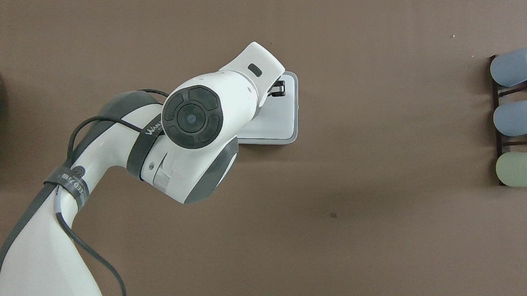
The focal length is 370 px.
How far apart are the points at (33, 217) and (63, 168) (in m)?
0.060
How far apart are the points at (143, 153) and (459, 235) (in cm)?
74.5
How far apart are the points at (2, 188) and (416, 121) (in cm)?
97.8
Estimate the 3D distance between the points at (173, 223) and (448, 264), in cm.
63.2
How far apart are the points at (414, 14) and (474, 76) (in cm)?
21.0
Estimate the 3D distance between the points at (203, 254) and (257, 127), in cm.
32.4
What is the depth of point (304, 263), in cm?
83.6
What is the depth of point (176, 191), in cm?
47.9
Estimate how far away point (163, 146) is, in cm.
46.9
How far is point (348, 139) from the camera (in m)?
0.874
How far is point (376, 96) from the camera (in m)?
0.889
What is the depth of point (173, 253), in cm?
83.1
